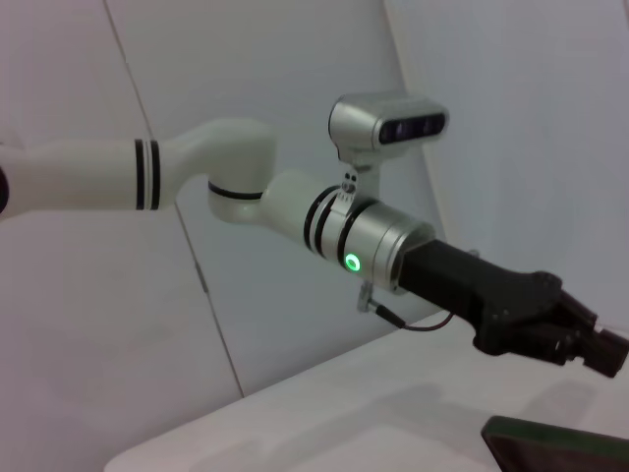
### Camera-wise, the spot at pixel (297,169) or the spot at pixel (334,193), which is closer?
spot at pixel (334,193)

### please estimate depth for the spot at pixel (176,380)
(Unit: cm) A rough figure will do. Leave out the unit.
82

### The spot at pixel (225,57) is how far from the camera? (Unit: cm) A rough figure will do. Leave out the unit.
82

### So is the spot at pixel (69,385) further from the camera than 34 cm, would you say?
yes

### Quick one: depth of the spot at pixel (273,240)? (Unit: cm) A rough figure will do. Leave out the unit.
86

